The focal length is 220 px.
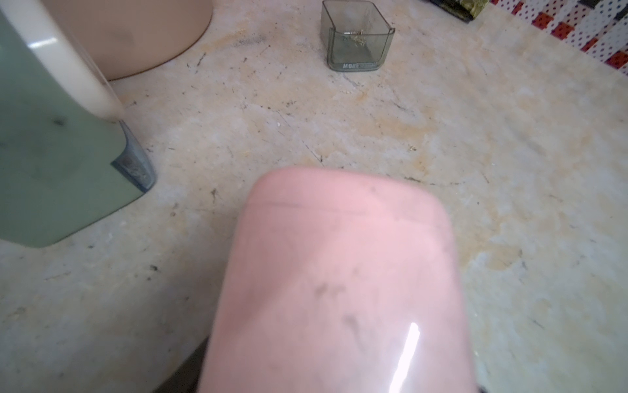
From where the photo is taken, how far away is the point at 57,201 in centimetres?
9.6

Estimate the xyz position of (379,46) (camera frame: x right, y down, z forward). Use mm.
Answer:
(54, -118, 189)

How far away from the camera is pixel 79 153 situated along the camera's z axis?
3.50 inches

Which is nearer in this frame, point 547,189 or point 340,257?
point 340,257

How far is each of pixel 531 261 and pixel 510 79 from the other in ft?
0.618

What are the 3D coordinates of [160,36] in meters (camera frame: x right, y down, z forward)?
(-0.119, -0.112, 0.167)

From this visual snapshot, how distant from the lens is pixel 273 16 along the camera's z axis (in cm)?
22.8

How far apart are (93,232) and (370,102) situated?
20.0cm

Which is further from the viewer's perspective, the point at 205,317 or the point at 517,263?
the point at 517,263

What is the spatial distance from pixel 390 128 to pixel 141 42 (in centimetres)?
19.5

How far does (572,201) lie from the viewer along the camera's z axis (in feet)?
0.543

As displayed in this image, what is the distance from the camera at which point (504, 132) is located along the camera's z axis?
7.50 inches

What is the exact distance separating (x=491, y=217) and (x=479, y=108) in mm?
106

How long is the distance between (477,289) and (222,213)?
153 millimetres

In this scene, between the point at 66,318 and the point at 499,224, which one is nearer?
the point at 66,318

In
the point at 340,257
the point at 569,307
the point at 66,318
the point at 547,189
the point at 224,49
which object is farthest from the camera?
the point at 224,49

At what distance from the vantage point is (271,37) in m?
0.211

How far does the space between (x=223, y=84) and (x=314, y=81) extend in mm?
75

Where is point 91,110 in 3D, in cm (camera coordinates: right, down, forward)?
(-8.5, -3.0, 8.3)

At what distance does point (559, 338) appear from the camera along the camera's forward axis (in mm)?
121

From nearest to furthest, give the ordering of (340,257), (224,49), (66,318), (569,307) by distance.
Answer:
(340,257)
(66,318)
(569,307)
(224,49)

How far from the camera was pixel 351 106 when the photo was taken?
0.182 meters

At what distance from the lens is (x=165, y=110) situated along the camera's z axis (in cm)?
15.7
